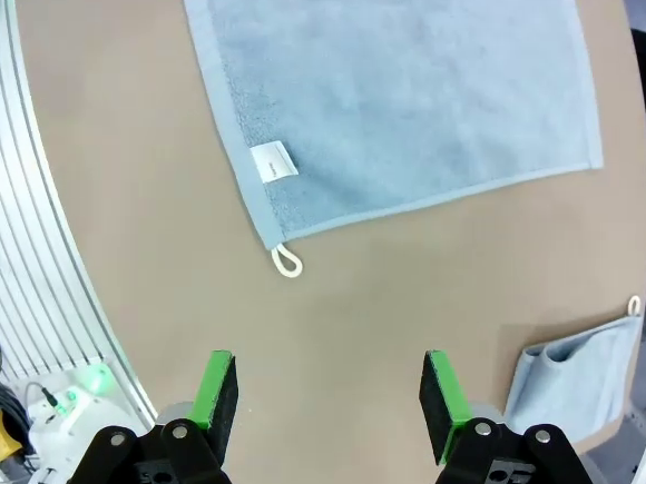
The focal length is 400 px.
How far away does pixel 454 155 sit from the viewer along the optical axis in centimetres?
32.3

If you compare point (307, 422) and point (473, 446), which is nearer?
point (473, 446)

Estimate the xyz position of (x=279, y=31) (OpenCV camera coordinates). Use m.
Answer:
(-0.034, -0.166, 0.288)

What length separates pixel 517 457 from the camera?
3.31 inches

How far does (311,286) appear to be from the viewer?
0.351m

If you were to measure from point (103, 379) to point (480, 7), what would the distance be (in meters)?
0.651

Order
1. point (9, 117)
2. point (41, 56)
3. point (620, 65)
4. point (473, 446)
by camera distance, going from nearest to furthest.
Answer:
point (473, 446) → point (41, 56) → point (620, 65) → point (9, 117)

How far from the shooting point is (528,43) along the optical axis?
298 mm

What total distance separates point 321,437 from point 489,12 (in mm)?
450

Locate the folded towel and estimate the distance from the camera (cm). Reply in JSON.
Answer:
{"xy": [567, 374], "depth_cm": 35.9}

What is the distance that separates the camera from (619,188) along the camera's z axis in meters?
0.341

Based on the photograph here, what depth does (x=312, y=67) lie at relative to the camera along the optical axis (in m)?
0.298

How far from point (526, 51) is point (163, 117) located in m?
0.317

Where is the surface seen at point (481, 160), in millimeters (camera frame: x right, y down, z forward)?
(137, -71, 326)

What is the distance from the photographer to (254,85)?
29.9 cm

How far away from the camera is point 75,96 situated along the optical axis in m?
0.289

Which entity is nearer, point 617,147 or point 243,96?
point 243,96

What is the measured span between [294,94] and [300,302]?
177 mm
